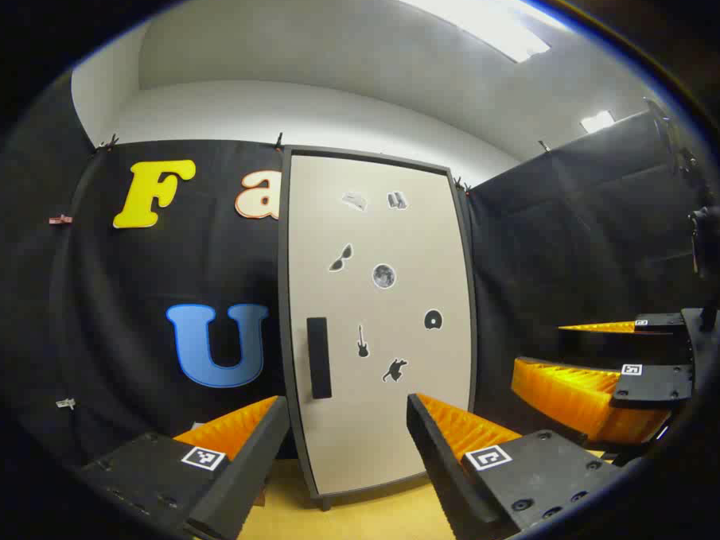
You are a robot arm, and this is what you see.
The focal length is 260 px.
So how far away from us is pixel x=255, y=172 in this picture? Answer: about 85.9 centimeters
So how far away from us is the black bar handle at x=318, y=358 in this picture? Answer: about 34.5 centimeters
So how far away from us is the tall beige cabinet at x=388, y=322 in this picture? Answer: about 42.4 centimeters
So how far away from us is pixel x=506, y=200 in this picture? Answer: about 116.1 centimeters
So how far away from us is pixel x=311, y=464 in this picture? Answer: about 33.2 centimeters
